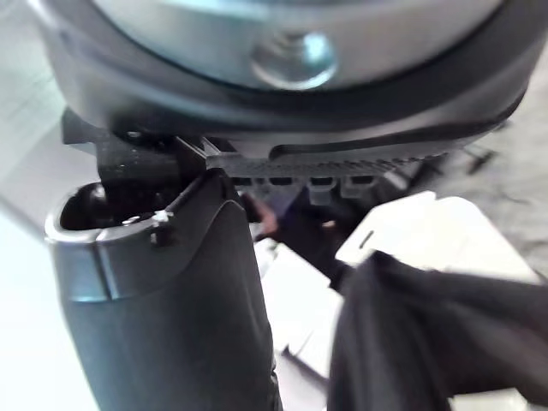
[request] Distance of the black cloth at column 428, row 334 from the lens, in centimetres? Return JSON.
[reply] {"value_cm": 12.2}
